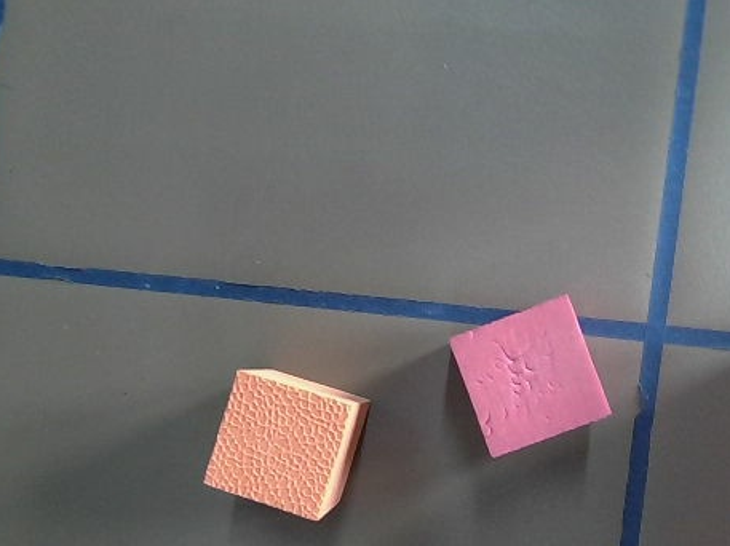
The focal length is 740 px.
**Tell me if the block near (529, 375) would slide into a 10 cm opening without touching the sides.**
yes

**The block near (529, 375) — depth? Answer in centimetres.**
The block near (529, 375) sits about 35 cm away.

